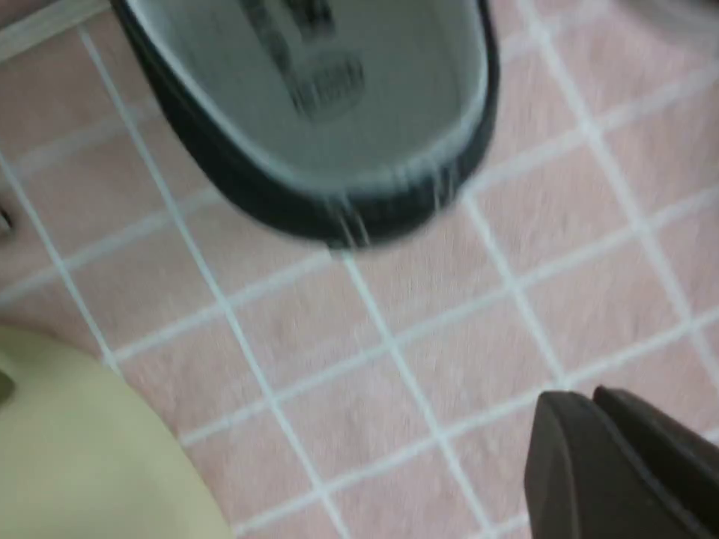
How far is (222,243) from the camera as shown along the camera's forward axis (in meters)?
0.242

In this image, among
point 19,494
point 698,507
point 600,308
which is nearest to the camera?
point 698,507

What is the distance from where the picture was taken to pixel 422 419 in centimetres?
24.3

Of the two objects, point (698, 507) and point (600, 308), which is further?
point (600, 308)

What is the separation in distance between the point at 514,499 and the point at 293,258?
11.6cm

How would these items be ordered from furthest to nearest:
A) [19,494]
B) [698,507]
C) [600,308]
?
1. [600,308]
2. [19,494]
3. [698,507]

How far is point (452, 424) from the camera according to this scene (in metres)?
0.243

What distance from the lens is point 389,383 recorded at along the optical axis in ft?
0.796

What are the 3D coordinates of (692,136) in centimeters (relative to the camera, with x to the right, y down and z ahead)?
(11.3, -4.5, 24.0)

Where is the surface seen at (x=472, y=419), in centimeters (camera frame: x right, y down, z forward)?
(4.0, 5.3, 24.2)

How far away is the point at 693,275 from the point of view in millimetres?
240

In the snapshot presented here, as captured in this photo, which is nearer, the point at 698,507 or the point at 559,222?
the point at 698,507

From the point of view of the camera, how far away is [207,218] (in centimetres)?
24.2

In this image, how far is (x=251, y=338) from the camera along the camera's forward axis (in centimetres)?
24.3

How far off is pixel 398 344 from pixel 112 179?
120 mm

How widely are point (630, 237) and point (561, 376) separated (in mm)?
54

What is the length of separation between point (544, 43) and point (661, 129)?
0.050 metres

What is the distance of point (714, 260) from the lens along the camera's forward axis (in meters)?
0.240

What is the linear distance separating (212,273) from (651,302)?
15.4 cm

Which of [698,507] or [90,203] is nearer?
[698,507]

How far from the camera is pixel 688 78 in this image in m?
0.240

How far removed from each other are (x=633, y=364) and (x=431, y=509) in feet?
0.286

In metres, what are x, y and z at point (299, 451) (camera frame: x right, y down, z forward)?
(-0.022, 0.066, 0.243)
